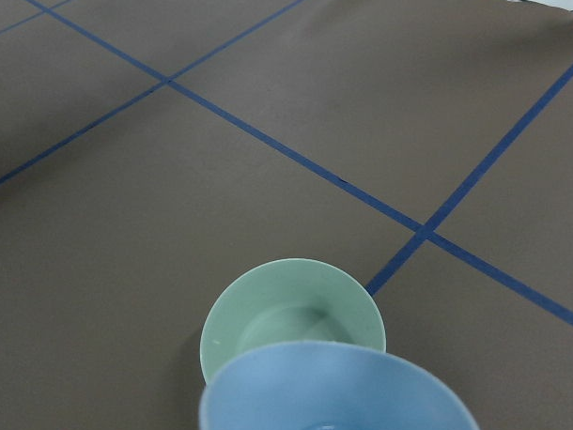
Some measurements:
Please report the distance between the lens and the point at (227,15).
[A] 33.3cm
[B] 97.6cm
[C] 68.2cm
[D] 47.7cm
[C] 68.2cm

In this image, which is closer: the point at (394,63) or the point at (494,179)?
[A] the point at (394,63)
[B] the point at (494,179)
[B] the point at (494,179)

So which is further, the point at (500,384) or the point at (268,16)?
[A] the point at (268,16)
[B] the point at (500,384)
[A] the point at (268,16)

